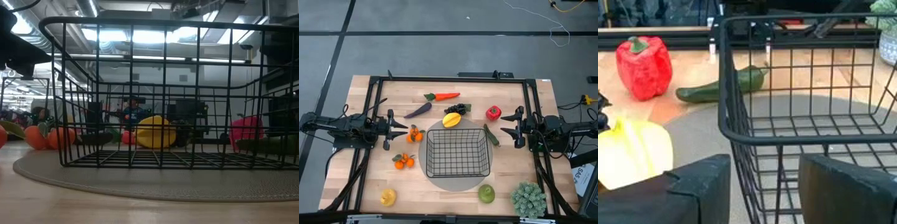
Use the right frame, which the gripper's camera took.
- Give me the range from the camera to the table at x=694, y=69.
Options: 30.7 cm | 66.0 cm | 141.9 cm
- 66.0 cm
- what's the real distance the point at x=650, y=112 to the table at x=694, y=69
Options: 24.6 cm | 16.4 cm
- 16.4 cm
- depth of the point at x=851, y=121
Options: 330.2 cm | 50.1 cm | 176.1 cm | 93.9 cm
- 50.1 cm
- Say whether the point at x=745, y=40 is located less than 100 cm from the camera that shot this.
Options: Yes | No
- Yes
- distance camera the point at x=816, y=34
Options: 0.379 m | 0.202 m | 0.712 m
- 0.712 m
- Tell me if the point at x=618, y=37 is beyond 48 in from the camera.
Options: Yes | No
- No
